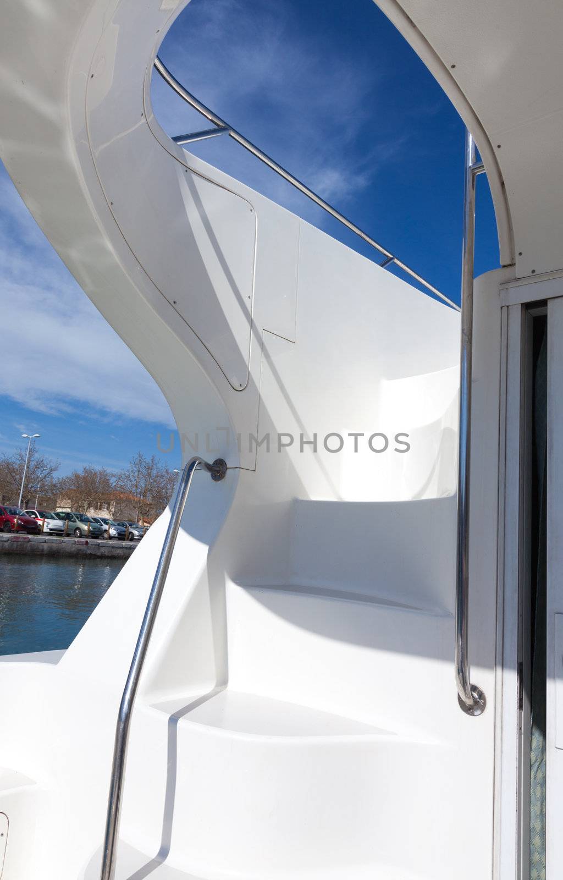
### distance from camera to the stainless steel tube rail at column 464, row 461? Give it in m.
1.39

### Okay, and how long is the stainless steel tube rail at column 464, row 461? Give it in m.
1.21

